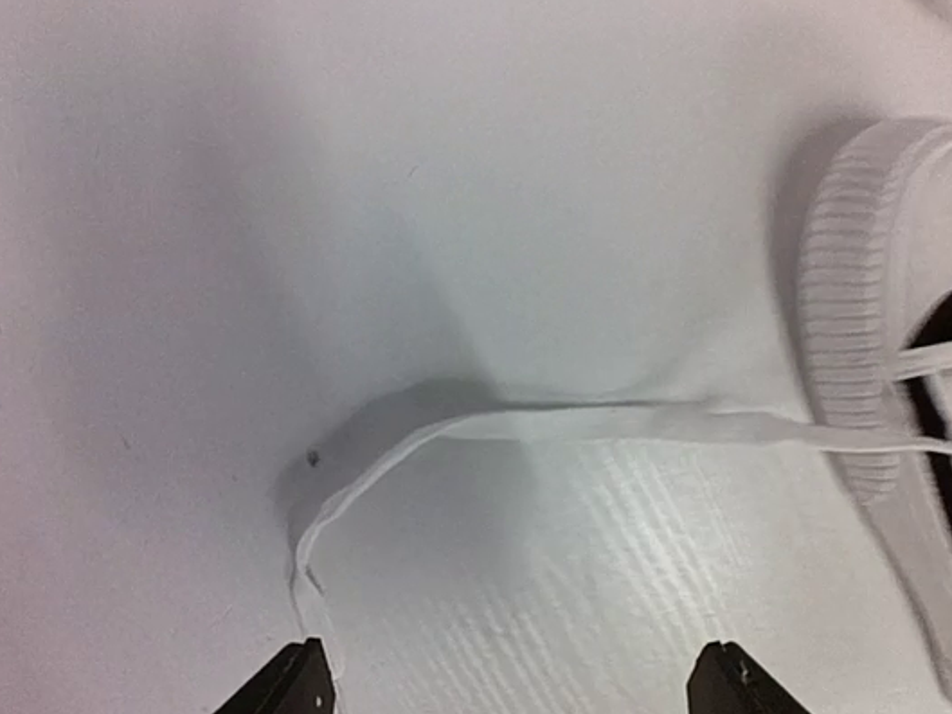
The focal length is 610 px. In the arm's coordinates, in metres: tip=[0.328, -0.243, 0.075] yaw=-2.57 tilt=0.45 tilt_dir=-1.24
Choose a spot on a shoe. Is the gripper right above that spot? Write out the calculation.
Shoe: at (943, 337)
Spot straight below the gripper: (490, 544)
Error right in the picture ≈ 0.118 m
Error up in the picture ≈ 0.057 m
Picture right, in the arm's axes = (cos(yaw), sin(yaw)) = (cos(-2.57), sin(-2.57)) = (-0.841, -0.541)
Picture up, in the arm's axes = (-sin(yaw), cos(yaw)) = (0.541, -0.841)
Move = error right × picture right + error up × picture up = 0.118 × (-0.841, -0.541) + 0.057 × (0.541, -0.841) = (-0.068, -0.112) m
Target = tip + move = (0.328, -0.243) + (-0.068, -0.112) = (0.260, -0.355) m
Length of the move = √((-0.068)² + (-0.112)²) = 0.131 m
Lined up (within 0.02 m)? 0.131 ≥ 0.02, so no
